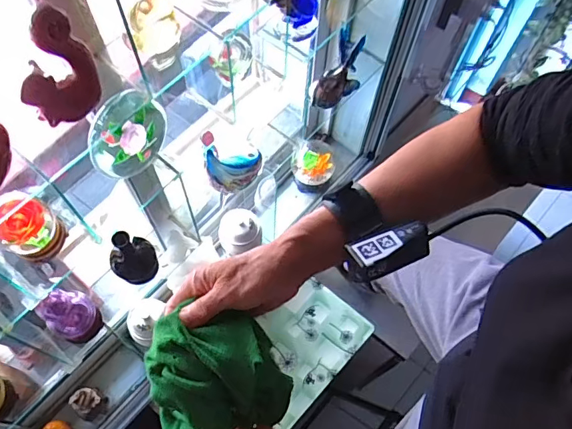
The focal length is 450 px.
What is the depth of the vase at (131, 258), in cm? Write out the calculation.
Edge pixels: (135, 236), (135, 285)
Real size ≈ 8.2 cm
Apparent size = 285 - 236 = 49 px
Depth = focal length × real size / apparent size = 450 × 8.2 / 49 = 75.3 cm
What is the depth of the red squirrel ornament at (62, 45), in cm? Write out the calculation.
Edge pixels: (67, 16), (51, 126)
Real size ≈ 11.0 cm
Apparent size = √((67 - 51)² + (126 - 16)²) = 111 px
Depth = focal length × real size / apparent size = 450 × 11.0 / 111 = 44.6 cm
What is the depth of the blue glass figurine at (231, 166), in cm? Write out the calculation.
Edge pixels: (204, 132), (250, 184)
Real size ≈ 12.6 cm
Apparent size = √((250 - 204)² + (184 - 132)²) = 69 px
Depth = focal length × real size / apparent size = 450 × 12.6 / 69 = 82.2 cm
